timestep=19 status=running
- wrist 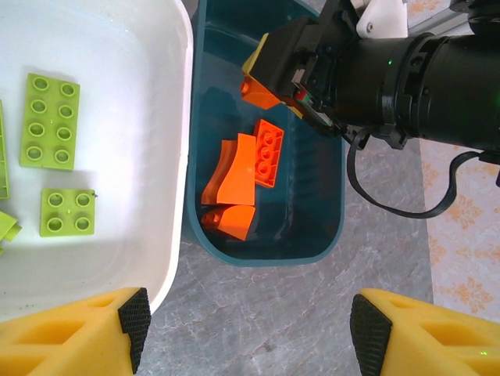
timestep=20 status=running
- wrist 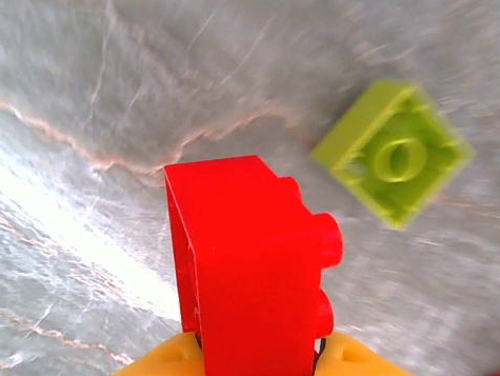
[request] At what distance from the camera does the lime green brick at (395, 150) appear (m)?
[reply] 0.124
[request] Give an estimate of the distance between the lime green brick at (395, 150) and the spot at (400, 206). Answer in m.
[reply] 0.018
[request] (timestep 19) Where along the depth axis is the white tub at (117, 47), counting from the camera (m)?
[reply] 0.249
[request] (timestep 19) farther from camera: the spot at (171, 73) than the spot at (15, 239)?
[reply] Yep
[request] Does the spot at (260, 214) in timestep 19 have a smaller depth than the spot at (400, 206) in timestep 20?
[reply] Nope
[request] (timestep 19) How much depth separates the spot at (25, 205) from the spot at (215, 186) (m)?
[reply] 0.062
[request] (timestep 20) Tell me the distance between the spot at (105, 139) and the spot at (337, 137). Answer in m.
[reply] 0.069
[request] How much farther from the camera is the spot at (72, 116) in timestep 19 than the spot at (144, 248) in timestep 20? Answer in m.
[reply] 0.083
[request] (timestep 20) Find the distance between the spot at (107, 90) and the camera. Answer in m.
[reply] 0.118
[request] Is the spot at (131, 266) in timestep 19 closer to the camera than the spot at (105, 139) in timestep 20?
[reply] Nope
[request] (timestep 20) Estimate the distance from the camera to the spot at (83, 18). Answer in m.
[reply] 0.112
